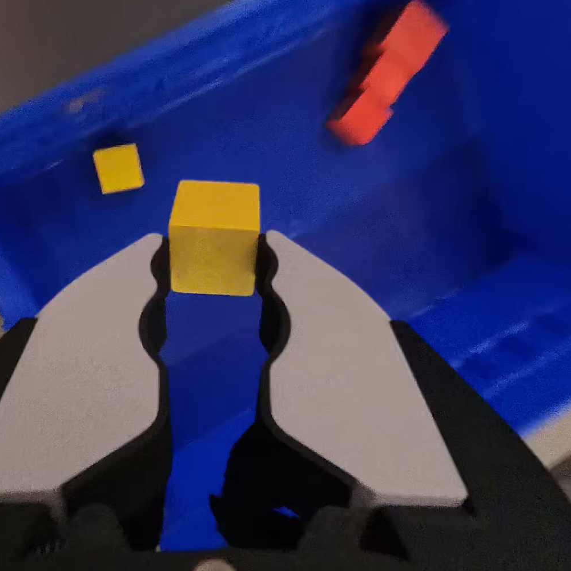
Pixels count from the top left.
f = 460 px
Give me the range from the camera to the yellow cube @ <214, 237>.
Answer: Approx. 12.5 centimetres.
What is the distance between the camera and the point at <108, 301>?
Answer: Approx. 9.4 centimetres.
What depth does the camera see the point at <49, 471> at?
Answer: Approx. 6.1 centimetres.
